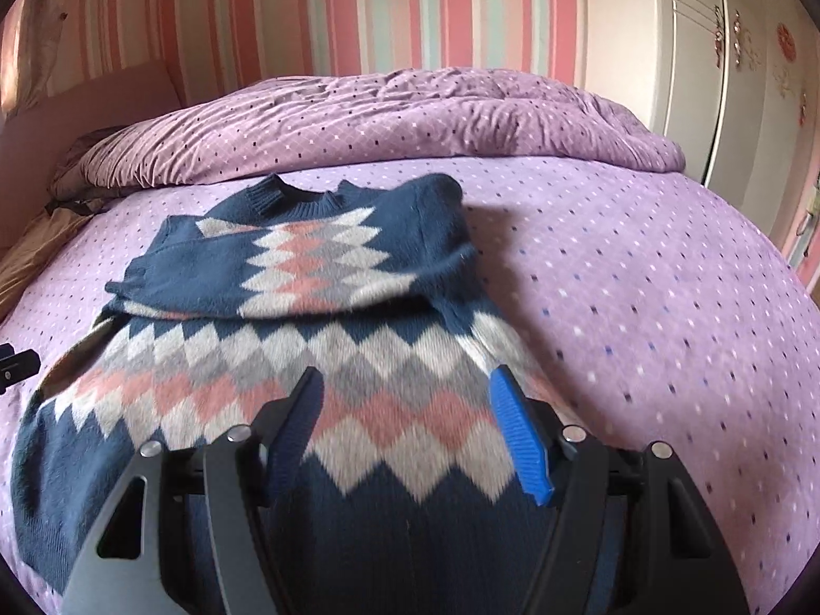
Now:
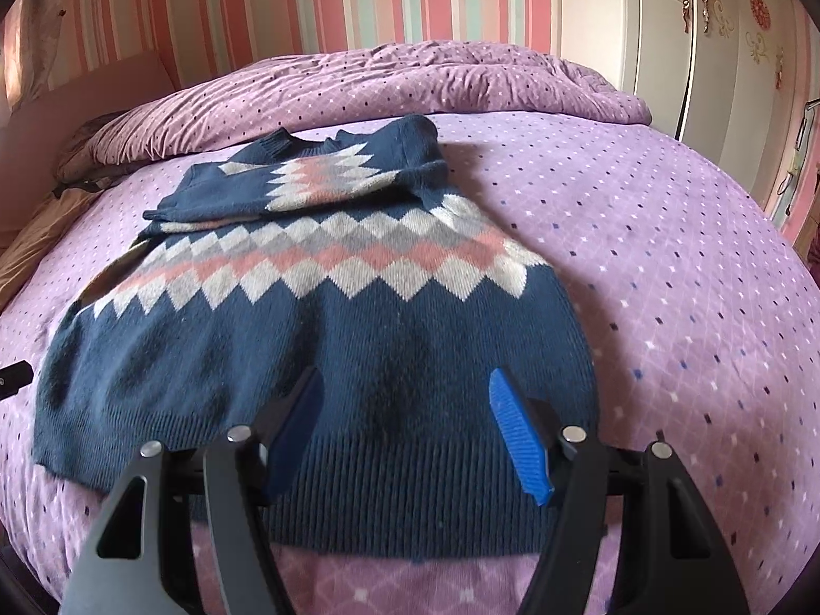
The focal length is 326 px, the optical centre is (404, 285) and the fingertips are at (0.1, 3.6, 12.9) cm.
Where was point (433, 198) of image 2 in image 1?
[459, 319]
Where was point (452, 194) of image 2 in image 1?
[486, 313]
